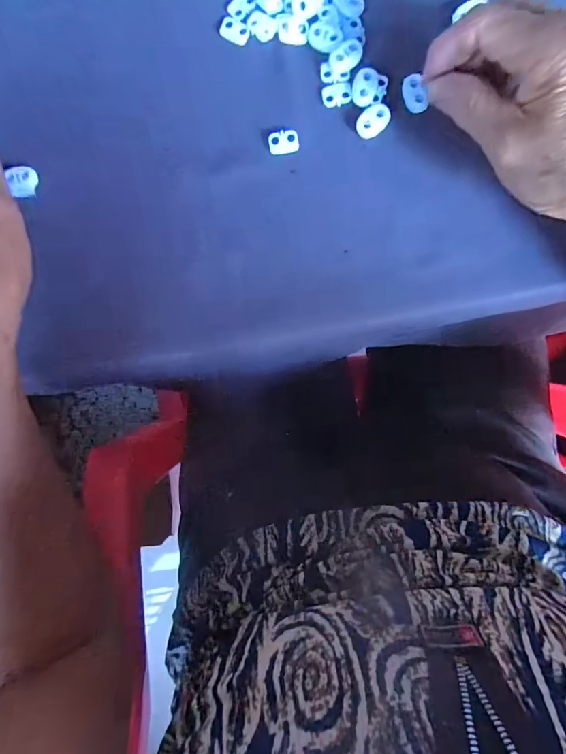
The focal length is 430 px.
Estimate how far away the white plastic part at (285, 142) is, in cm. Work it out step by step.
Edges: (267, 142), (299, 142)
Physical span: about 2.1 cm
Span in the image = 299 - 267 = 32 px
Depth = focal length * physical span / span in the image = 430 * 2.1 / 32 = 28.2 cm
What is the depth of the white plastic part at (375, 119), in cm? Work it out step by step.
Edges: (357, 134), (388, 108)
Physical span: about 2.5 cm
Span in the image = sqrt((388 - 357)^2 + (134 - 108)^2) = 40 px
Depth = focal length * physical span / span in the image = 430 * 2.5 / 40 = 26.9 cm
